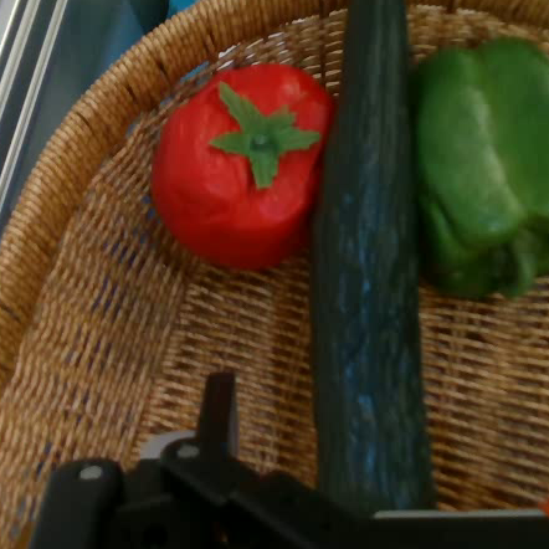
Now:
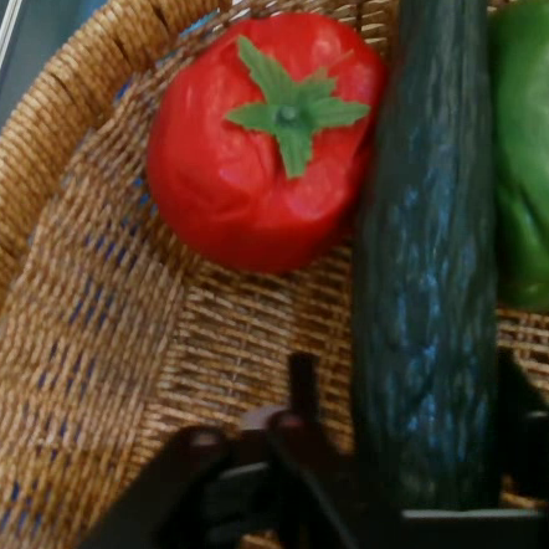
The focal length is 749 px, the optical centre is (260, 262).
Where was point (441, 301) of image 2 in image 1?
[371, 277]
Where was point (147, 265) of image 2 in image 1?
[153, 266]
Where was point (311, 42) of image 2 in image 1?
[276, 86]
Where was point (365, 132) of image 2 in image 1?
[318, 153]
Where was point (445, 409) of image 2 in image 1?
[375, 357]
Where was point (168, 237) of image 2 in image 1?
[170, 244]
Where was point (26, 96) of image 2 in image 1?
[58, 130]
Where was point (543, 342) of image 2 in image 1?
[475, 323]
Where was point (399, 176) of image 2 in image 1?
[339, 185]
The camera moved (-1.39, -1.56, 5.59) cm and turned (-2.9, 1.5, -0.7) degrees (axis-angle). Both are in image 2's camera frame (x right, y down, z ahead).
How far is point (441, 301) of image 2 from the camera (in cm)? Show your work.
Same point in image 1: (371, 277)
Lens distortion: small
Corrected for the turn = (371, 277) rotated by (2.9, -1.5, 0.7) degrees = (351, 240)
Shift in x = 351 − 441 = -90 px
Pixels from centre = 351 − 260 = 91 px
Depth = (focal length × move right − pixels from centre × move ahead) / shift = (749 × (-1.39) − 91 × 5.59) / (-90) = (-1041.11 − 508.69) / (-90) = -1549.8 / (-90) = 17.2 cm
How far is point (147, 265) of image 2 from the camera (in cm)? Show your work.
Same point in image 1: (153, 266)
Lens distortion: small
Corrected for the turn = (153, 266) rotated by (2.9, -1.5, 0.7) degrees = (133, 227)
Shift in y = 227 − 265 = -38 px
Pixels from centre = 227 − 262 = -35 px
Depth = (focal length × move down − pixels from centre × move ahead) / shift = (749 × (-1.56) − (-35) × 5.59) / (-38) = (-1168.44 − (-195.65)) / (-38) = -972.79 / (-38) = 25.6 cm
